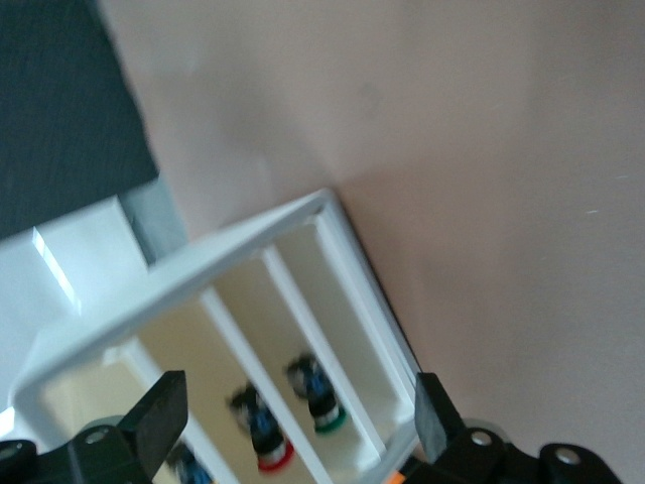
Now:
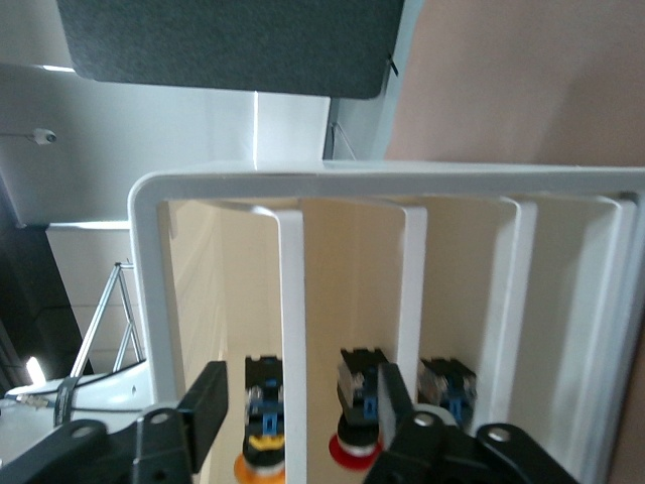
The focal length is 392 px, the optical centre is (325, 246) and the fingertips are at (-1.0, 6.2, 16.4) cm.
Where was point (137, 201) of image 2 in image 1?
[18, 404]
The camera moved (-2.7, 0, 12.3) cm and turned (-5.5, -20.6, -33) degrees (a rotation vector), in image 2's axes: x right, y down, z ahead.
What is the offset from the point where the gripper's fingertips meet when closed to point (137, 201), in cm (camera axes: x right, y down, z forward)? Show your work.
In image 1: (18, 404)
Lens distortion: small
With the camera's turn undone = (18, 404) rotated by (5.5, 20.6, 33) degrees = (181, 220)
Shift in x = 181 - 137 = 44 px
Pixels from centre = 181 - 325 = -144 px
Depth = (focal length · move right - pixels from centre · move ahead) / shift = (392 · (-2.7) - (-144) · 12.3) / 44 = (-1058.4 - (-1771.2)) / 44 = 712.8 / 44 = 16.2 cm
Right of the camera = (x - centre x) · depth / focal length = (137 - 325) · 16.2 / 392 = -7.8 cm
Down from the camera = (y - centre y) · depth / focal length = (201 - 246) · 16.2 / 392 = -1.9 cm
From the fingertips = (right, down, depth) - fingertips = (-7.8, -1.9, 16.2) - (-1.0, 6.2, 16.4) = (-6.8, -8.1, -0.2) cm
Between the fingers? no
